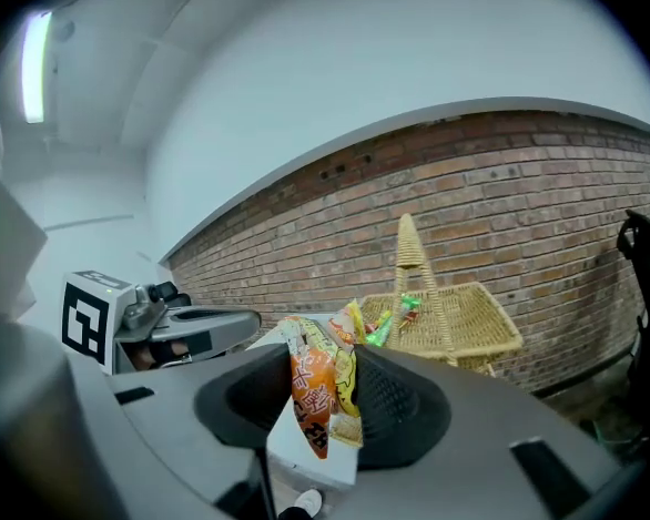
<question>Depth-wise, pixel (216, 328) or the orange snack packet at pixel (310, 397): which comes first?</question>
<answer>The orange snack packet at pixel (310, 397)</answer>
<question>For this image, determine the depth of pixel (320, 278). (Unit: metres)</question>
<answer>Roughly 0.793 metres</answer>
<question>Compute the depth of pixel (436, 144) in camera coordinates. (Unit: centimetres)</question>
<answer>Roughly 48.4 centimetres</answer>
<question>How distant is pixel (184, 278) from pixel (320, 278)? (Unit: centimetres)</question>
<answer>Roughly 169.1 centimetres</answer>
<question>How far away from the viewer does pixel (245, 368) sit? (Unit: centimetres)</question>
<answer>Roughly 6.0 centimetres</answer>
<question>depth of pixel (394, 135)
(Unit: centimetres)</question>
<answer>Roughly 53.9 centimetres</answer>
